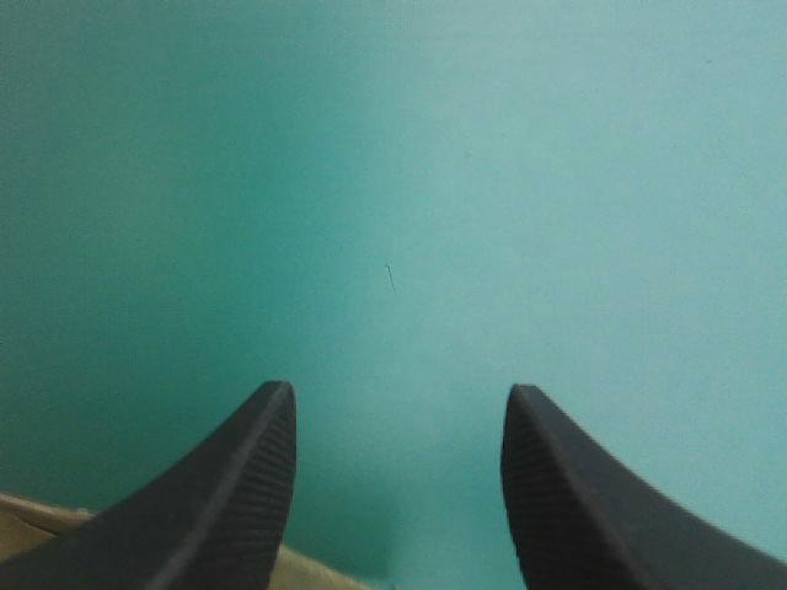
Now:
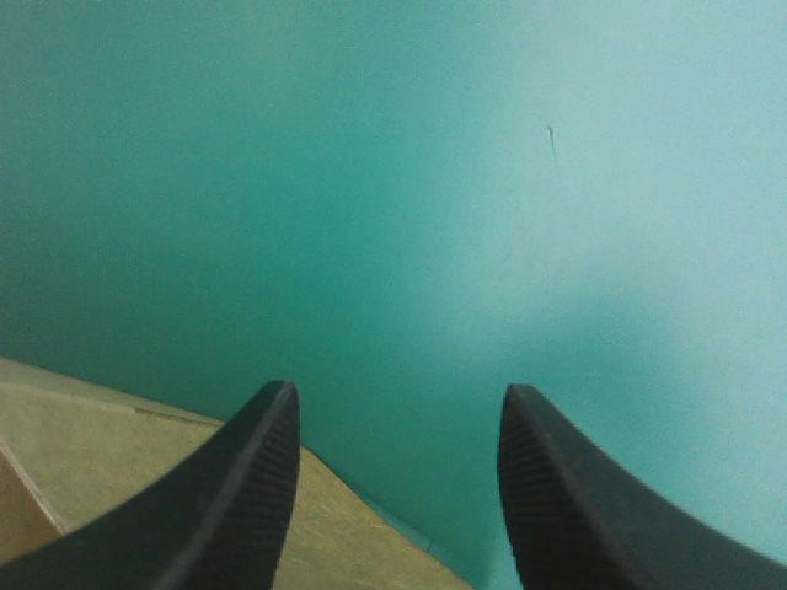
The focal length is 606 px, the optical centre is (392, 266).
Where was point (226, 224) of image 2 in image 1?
[137, 356]
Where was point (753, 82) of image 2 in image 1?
[510, 229]
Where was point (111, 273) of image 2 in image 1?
[25, 410]
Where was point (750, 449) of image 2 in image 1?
hidden
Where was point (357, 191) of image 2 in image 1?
[249, 319]
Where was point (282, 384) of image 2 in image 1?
on the gripper
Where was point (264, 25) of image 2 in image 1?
[169, 200]
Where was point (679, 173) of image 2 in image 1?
[474, 289]
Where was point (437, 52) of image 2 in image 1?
[304, 216]
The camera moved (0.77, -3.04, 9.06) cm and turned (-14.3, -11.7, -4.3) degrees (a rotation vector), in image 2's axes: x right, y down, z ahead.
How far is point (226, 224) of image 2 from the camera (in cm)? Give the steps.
Same point in image 1: (137, 356)
Lens distortion: small
With the camera's turn undone = (137, 356) rotated by (14.3, 11.7, 4.3) degrees = (274, 189)
Shift in x = 274 − 226 = 48 px
Pixels from centre = 274 − 392 = -118 px
Depth = (focal length × move right − pixels from centre × move ahead) / shift = (606 × 0.77 − (-118) × 9.06) / 48 = (466.62 − (-1069.08)) / 48 = 1535.7 / 48 = 32.0 cm
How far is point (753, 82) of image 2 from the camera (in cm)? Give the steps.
Same point in image 1: (510, 229)
Lens distortion: small
With the camera's turn undone = (510, 229) rotated by (14.3, 11.7, 4.3) degrees = (665, 78)
Shift in x = 665 − 753 = -88 px
Pixels from centre = 665 − 392 = 273 px
Depth = (focal length × move right − pixels from centre × move ahead) / shift = (606 × 0.77 − 273 × 9.06) / (-88) = (466.62 − 2473.38) / (-88) = -2006.76 / (-88) = 22.8 cm
